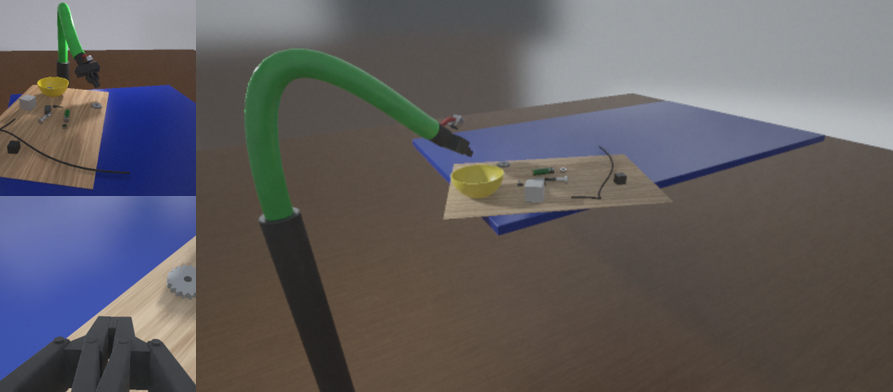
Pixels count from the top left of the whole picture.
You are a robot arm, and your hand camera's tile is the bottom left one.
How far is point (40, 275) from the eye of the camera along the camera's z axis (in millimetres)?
254

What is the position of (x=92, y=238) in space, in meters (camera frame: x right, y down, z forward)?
(-0.007, -0.085, 0.283)

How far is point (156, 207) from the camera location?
306mm

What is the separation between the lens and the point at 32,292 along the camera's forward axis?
23.8cm

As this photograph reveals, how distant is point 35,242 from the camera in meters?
0.305

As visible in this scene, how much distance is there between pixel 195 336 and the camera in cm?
15.4

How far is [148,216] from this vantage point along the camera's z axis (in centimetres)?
29.3

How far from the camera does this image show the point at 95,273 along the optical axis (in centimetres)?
23.5

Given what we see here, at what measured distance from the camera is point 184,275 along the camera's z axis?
19.0 centimetres

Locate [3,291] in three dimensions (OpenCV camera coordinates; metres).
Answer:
(-0.116, -0.003, 0.249)

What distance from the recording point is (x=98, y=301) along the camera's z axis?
0.206 metres

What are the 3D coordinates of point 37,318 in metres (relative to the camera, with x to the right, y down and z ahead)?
(-0.065, 0.027, 0.211)
